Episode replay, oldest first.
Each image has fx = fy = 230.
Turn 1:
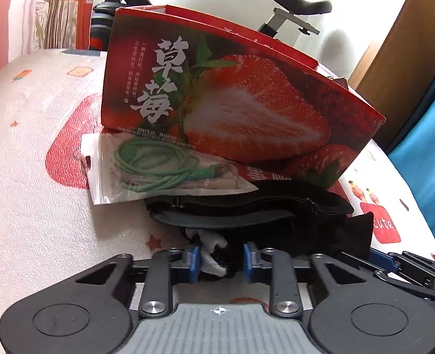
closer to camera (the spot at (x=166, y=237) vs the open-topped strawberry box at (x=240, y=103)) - The spot at (x=166, y=237)
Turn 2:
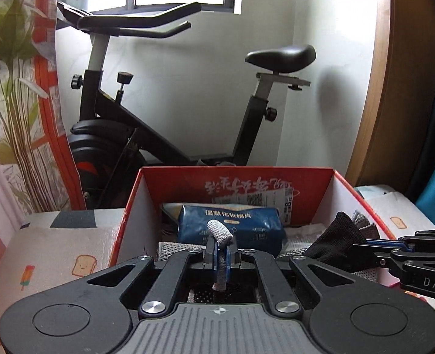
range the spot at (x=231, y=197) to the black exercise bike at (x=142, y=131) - 52.5 centimeters
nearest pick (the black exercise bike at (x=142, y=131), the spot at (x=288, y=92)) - The black exercise bike at (x=142, y=131)
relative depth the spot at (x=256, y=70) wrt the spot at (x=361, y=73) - 43.7 centimeters
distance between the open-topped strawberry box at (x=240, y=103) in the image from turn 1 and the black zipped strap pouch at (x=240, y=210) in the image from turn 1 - 10.3 centimeters
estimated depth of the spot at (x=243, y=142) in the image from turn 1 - 23.6 centimeters
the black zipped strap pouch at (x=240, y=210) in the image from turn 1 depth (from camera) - 16.0 centimeters
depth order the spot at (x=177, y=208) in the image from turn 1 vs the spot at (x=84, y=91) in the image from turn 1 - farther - The spot at (x=84, y=91) in the image from turn 1
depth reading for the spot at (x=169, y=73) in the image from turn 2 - 91.5 centimeters
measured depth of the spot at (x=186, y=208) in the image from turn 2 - 27.6 centimeters
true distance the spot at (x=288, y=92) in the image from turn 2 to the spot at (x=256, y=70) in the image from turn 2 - 20.1 centimeters
